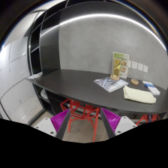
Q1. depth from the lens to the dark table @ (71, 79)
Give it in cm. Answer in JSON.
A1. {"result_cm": 70.1}

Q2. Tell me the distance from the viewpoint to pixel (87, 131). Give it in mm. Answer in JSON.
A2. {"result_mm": 992}

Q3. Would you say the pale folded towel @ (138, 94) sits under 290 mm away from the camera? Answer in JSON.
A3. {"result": false}

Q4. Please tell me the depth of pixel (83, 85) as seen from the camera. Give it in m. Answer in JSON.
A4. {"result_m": 0.587}

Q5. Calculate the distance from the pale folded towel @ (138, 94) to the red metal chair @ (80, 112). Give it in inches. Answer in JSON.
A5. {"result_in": 50.0}

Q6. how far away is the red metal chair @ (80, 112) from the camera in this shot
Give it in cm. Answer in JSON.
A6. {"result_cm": 139.9}

